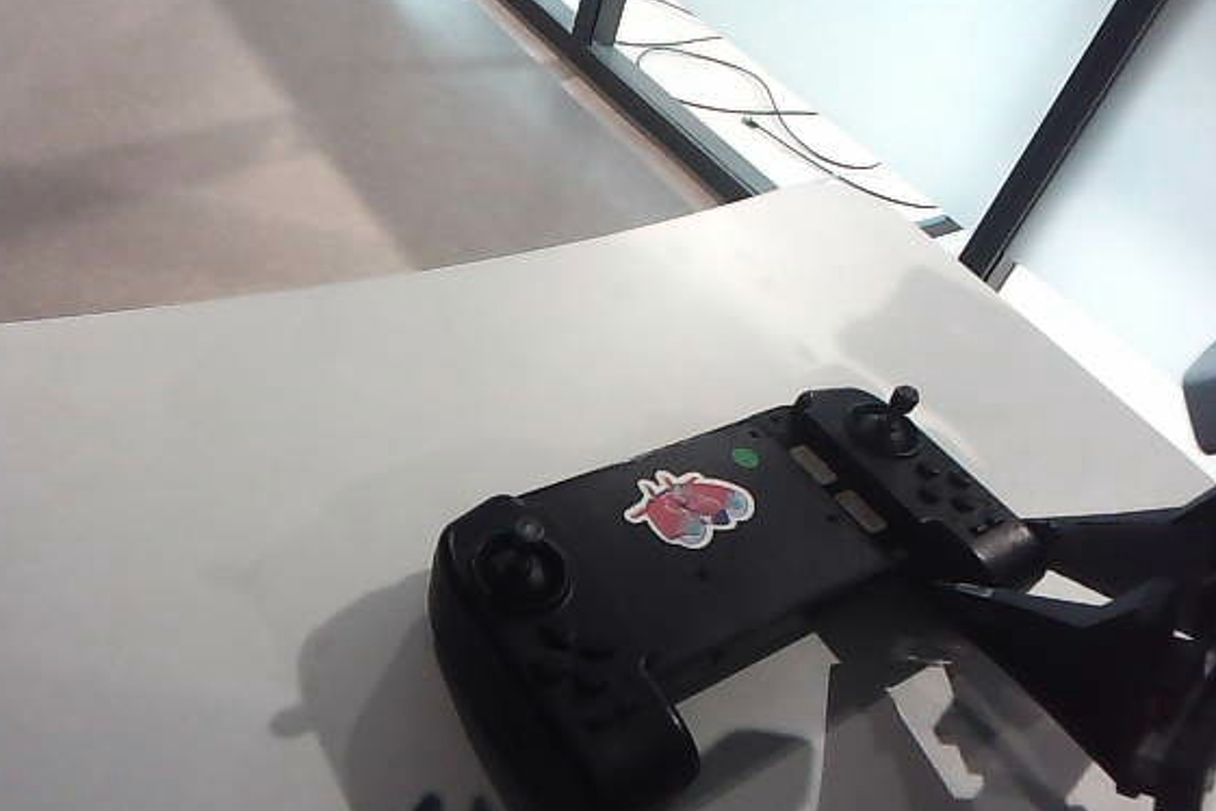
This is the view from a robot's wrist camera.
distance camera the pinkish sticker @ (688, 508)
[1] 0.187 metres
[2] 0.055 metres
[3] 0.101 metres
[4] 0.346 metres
4
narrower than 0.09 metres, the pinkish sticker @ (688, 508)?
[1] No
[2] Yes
2
